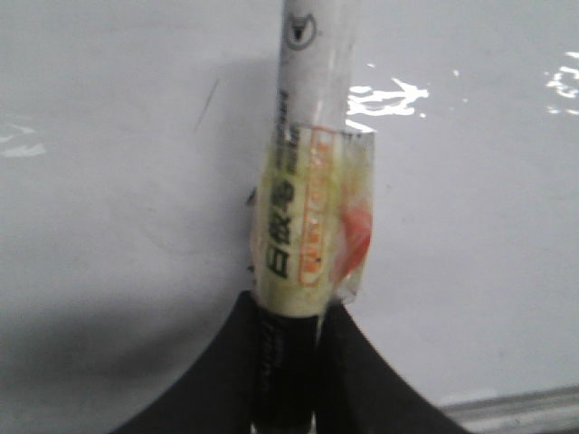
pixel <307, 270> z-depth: 0.094 m
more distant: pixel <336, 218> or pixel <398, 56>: pixel <398, 56>
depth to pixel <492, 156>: 0.146 m
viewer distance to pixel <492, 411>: 0.176 m
